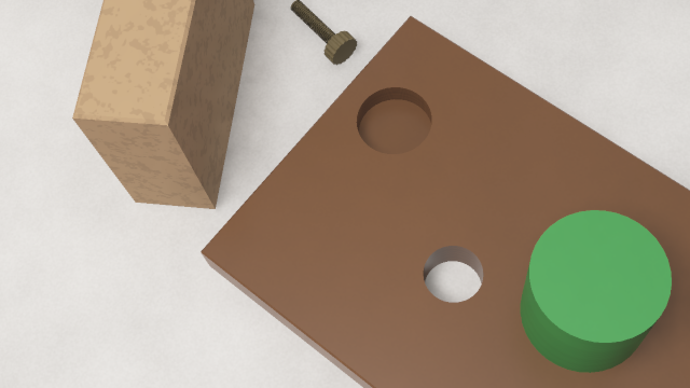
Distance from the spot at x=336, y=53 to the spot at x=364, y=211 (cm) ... 5.2 cm
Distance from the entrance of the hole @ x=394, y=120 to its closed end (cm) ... 0.7 cm
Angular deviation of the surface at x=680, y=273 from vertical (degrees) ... 90 degrees
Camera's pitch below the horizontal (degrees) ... 66 degrees
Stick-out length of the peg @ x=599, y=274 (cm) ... 2.8 cm
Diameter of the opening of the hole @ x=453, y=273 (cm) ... 1.5 cm
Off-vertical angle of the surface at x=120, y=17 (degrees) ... 90 degrees
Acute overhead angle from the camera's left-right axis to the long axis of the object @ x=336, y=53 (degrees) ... 49 degrees
